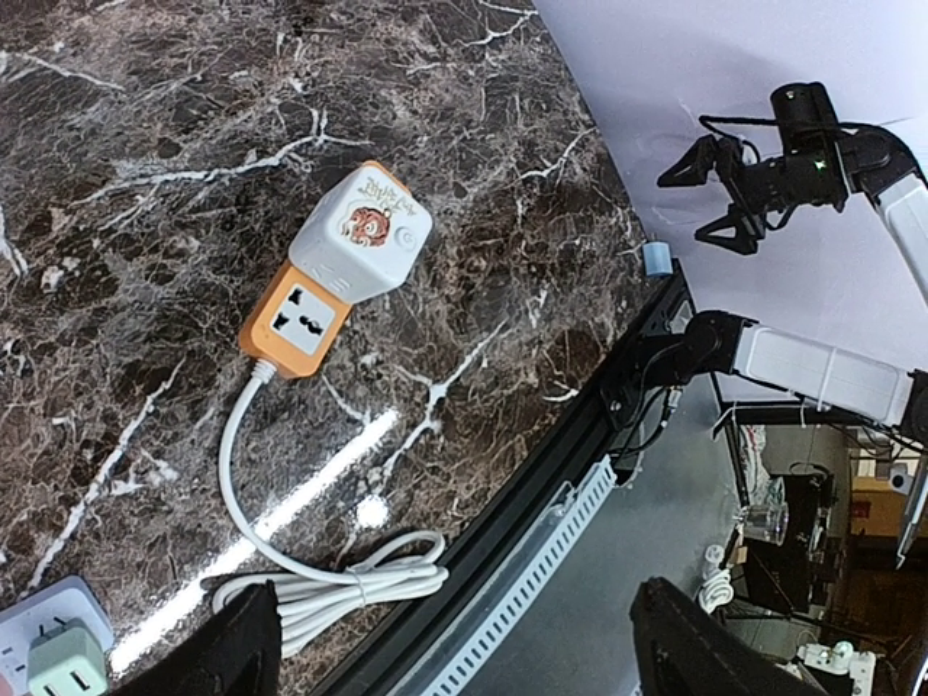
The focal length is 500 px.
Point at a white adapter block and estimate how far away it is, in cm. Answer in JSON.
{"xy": [363, 238], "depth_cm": 25.7}
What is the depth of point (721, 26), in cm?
46.4
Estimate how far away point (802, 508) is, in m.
2.837
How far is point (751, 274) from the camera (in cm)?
64.4
